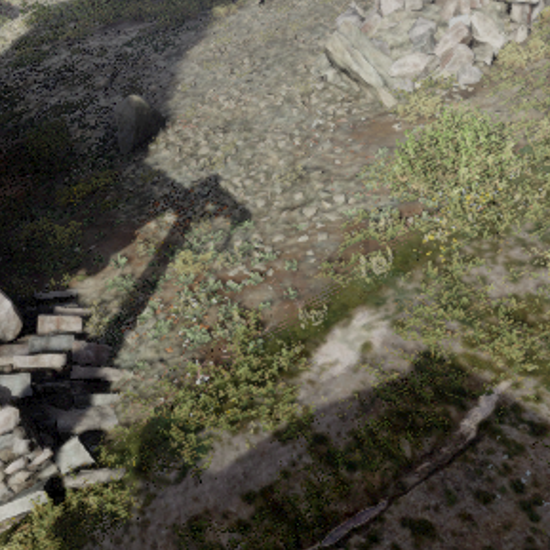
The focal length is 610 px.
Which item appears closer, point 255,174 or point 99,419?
point 99,419

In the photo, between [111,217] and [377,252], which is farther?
[111,217]

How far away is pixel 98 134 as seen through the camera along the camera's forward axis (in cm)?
1392

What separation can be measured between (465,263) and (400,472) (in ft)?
10.1

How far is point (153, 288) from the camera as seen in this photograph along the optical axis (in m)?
9.13

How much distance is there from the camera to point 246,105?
517 inches

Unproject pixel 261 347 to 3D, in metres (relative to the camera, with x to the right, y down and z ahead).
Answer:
(-0.19, 0.96, 7.71)

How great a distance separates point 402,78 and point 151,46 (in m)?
8.84

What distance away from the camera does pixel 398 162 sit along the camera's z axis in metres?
10.1

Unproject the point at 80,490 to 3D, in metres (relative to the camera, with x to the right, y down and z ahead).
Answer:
(-2.20, 2.44, 6.48)

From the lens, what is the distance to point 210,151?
12.0 metres

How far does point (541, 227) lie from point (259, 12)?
1217cm

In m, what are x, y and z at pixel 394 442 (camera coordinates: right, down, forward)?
(1.24, 1.78, 6.26)

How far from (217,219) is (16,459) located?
513cm

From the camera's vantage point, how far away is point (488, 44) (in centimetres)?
1210

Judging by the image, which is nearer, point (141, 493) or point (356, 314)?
point (141, 493)

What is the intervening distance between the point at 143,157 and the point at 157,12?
9.76 metres

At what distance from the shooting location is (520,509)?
5454 millimetres

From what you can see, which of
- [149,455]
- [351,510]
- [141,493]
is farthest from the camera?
[149,455]

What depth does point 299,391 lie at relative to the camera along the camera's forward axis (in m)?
6.98

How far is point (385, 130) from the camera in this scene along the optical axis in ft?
36.3

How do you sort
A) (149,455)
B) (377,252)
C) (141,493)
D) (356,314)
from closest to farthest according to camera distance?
(141,493) → (149,455) → (356,314) → (377,252)

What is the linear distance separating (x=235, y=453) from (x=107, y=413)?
6.29 ft
